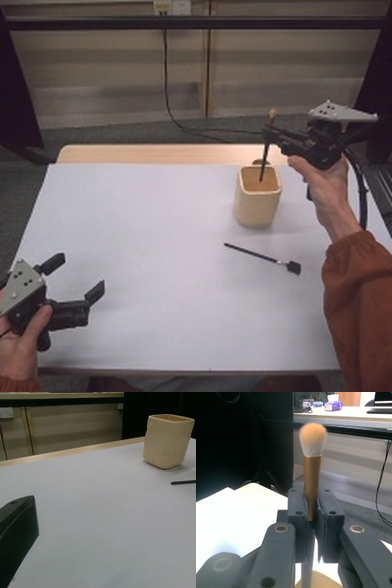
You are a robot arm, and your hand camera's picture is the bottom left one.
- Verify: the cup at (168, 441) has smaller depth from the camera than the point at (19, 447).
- yep
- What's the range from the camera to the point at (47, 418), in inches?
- 57.2 in
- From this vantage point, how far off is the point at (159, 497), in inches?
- 12.4 in
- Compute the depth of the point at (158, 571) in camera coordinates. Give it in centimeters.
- 19.1 cm
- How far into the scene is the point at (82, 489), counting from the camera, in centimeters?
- 33.3 cm
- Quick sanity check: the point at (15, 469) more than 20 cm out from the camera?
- yep
